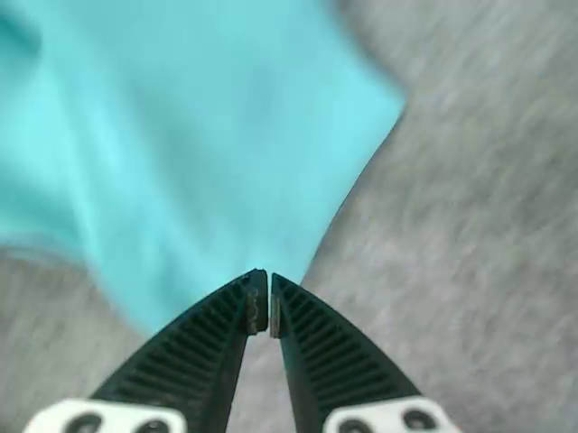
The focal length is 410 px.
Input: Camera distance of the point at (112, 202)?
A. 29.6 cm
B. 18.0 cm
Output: B
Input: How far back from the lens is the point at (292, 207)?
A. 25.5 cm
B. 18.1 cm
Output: B
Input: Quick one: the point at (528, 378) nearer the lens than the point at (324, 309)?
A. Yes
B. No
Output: B
